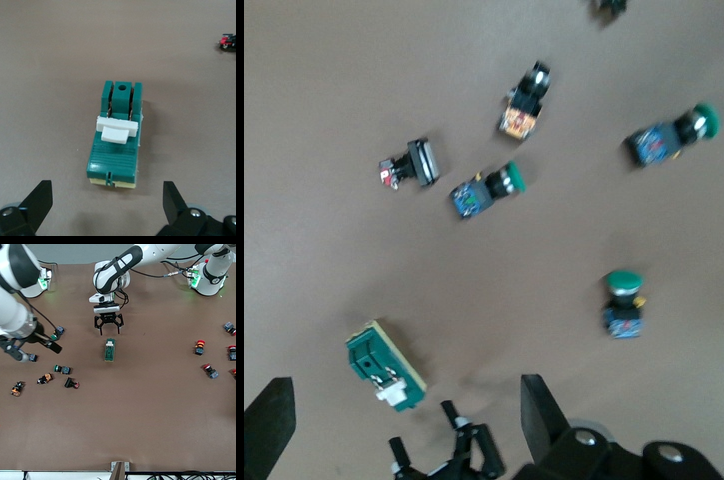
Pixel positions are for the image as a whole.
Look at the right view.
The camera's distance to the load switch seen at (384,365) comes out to 47.6 cm.
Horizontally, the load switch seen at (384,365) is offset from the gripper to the left.
